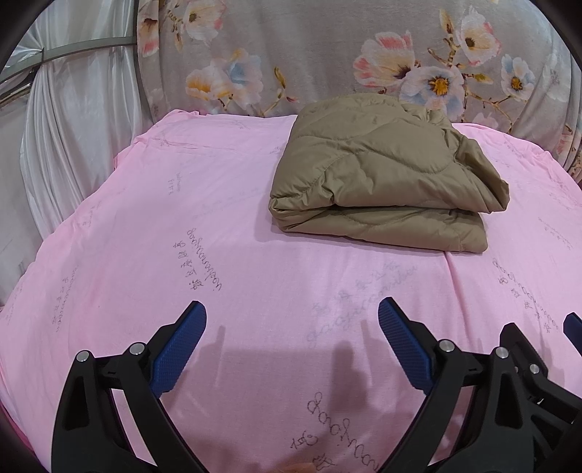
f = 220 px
Q1. how far the grey floral-print fabric backdrop at column 291, row 47 from the spot at pixel column 235, row 222
A1. 527 millimeters.

Q2. Distance from camera: which is greater, the spot at pixel column 472, row 287 or the grey floral-print fabric backdrop at column 291, row 47?
A2. The grey floral-print fabric backdrop at column 291, row 47.

Q3. Check whether the distance from the camera to the tan quilted padded garment at column 385, row 174 is below 100 millimeters. (Y/N)
A3. N.

Q4. Is the spot at pixel column 117, row 218 nearer than 200 millimeters to the camera or not? (Y/N)
A4. N.

Q5. Find which of the spot at pixel column 300, row 285 and the spot at pixel column 235, row 222 lies farther from the camera.
A5. The spot at pixel column 235, row 222.

Q6. What is the distance between the camera and the spot at pixel column 249, row 241?
A6. 224 millimeters.

Q7. Of the spot at pixel column 405, row 245 and the spot at pixel column 293, row 66, which one is farther from the camera?
A7. The spot at pixel column 293, row 66.

